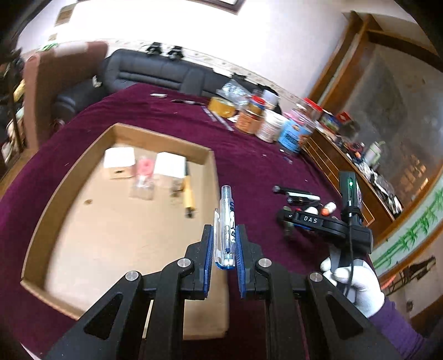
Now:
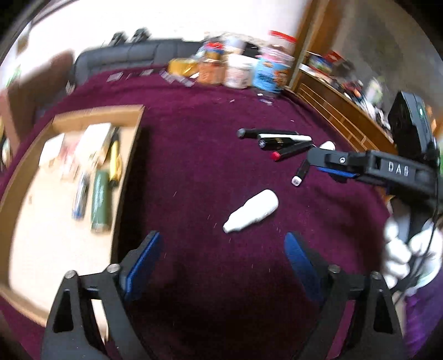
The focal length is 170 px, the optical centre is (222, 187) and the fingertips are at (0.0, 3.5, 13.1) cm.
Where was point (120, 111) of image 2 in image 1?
[190, 145]
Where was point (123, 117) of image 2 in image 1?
[193, 152]
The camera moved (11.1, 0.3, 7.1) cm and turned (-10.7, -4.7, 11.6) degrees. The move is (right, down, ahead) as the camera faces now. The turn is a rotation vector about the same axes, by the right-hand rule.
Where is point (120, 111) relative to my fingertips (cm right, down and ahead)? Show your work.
Match in image 1: (190, 145)
Lens distortion: too large to triangulate
Estimated depth ≈ 21.9 cm
Right of the camera ≈ -16.6 cm
Down from the camera ≈ -12.2 cm
Offset = (right, down, depth) − fingertips = (-16.6, -12.2, 21.9) − (0.0, 3.5, 13.1) = (-16.6, -15.7, 8.8) cm
Would closing now pinch that exact spot? no
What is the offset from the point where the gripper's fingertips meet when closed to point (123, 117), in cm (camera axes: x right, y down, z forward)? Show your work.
Match in image 1: (193, 152)
Lens distortion: too large to triangulate
Estimated depth ≈ 22.8 cm
Right of the camera ≈ -16.3 cm
Down from the camera ≈ -11.4 cm
Offset = (right, down, depth) − fingertips = (-16.3, -11.4, 22.8) − (0.0, 3.5, 13.1) = (-16.3, -14.9, 9.7) cm
Would closing now pinch that exact spot? no
